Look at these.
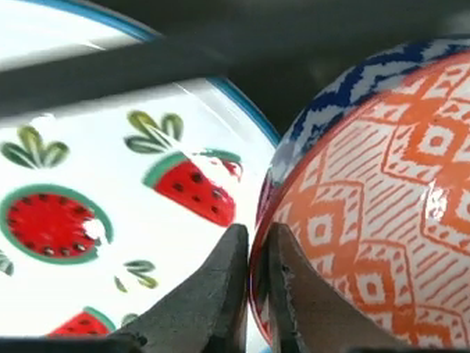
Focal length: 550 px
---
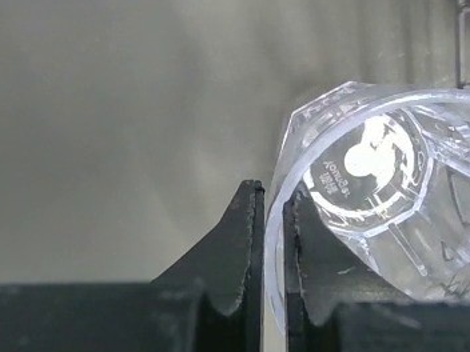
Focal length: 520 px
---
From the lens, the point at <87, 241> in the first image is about 216mm away.
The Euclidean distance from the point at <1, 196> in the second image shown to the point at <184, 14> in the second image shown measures 96mm.
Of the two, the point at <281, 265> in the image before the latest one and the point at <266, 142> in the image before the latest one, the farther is the point at <266, 142> in the image before the latest one.
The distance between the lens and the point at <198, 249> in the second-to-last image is 217mm.
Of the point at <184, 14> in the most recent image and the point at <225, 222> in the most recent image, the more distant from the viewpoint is the point at <184, 14> in the most recent image.
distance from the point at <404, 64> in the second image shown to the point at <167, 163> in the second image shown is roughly 108mm
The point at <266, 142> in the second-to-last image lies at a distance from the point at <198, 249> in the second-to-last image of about 60mm.
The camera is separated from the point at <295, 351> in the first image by 68mm.
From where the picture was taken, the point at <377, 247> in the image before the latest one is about 165mm away.
